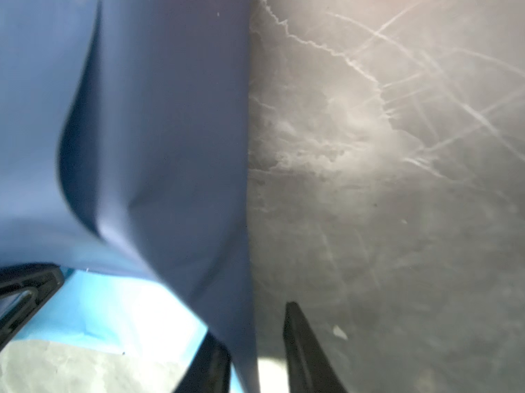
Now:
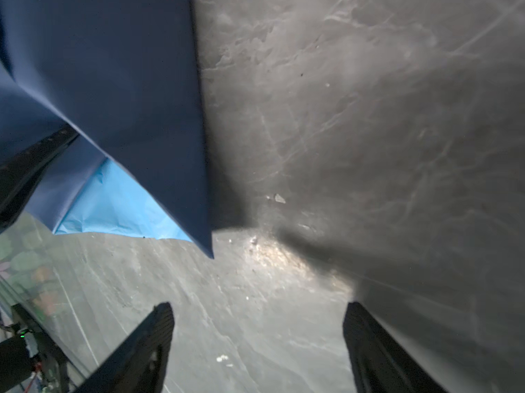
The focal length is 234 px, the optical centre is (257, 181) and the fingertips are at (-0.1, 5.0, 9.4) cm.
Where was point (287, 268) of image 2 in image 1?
out of view
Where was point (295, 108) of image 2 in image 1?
[365, 236]
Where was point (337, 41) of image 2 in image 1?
[416, 183]
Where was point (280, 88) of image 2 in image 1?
[348, 212]
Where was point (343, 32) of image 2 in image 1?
[422, 177]
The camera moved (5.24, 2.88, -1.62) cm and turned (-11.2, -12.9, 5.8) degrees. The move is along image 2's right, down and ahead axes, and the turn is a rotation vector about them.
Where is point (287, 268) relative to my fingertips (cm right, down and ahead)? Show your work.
Same point in image 1: out of view, so can't triangulate
Depth: about 11.9 cm
Right of the camera: about 1.6 cm
Down from the camera: about 4.2 cm
From the fingertips = (right, down, depth) - fingertips = (1.6, 4.2, 11.9) - (-0.1, 5.0, 9.4) = (1.7, -0.8, 2.5) cm
Between the fingers? no
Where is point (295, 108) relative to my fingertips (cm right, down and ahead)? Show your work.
Same point in image 1: (365, 236)
Lens distortion: small
Corrected for the turn = (365, 236) rotated by (11.2, 12.9, -5.8) degrees = (437, 178)
Shift in x = 437 - 295 = 142 px
Pixels from centre = 437 - 257 = 180 px
Depth = (focal length * move right - pixels from centre * move ahead) / shift = (234 * 5.24 - 180 * (-1.62)) / 142 = (1226.16 - (-291.6)) / 142 = 1517.76 / 142 = 10.7 cm
Right of the camera: about 1.7 cm
Down from the camera: about -3.1 cm
From the fingertips = (right, down, depth) - fingertips = (1.7, -3.1, 10.7) - (-0.1, 5.0, 9.4) = (1.8, -8.1, 1.3) cm
Between the fingers? no
